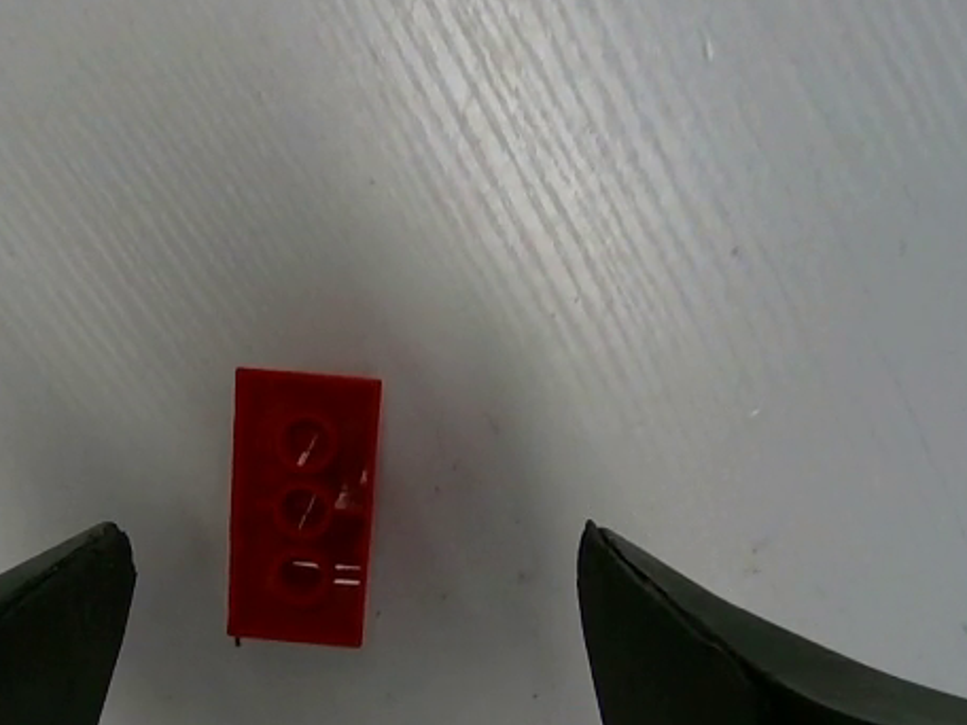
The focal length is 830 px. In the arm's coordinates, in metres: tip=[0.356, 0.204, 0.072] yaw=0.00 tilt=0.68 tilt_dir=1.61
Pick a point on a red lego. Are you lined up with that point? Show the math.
Red lego: pixel (306, 429)
Spot straight below the gripper: (365, 492)
Gap right in the picture ≈ -0.013 m
Gap up in the picture ≈ 0.014 m
Picture right, in the arm's axes = (cos(yaw), sin(yaw)) = (cos(0.00), sin(0.00)) = (1.000, 0.000)
Picture up, in the arm's axes = (-sin(yaw), cos(yaw)) = (0.000, 1.000)
Move = gap right × picture right + gap up × picture up = -0.013 × (1.000, 0.000) + 0.014 × (0.000, 1.000) = (-0.013, 0.014) m
Target = tip + move = (0.356, 0.204) + (-0.013, 0.014) = (0.343, 0.218) m
Length of the move = √((-0.013)² + 0.014²) = 0.019 m
Lined up (within 0.02 m)? 0.019 < 0.02, so yes
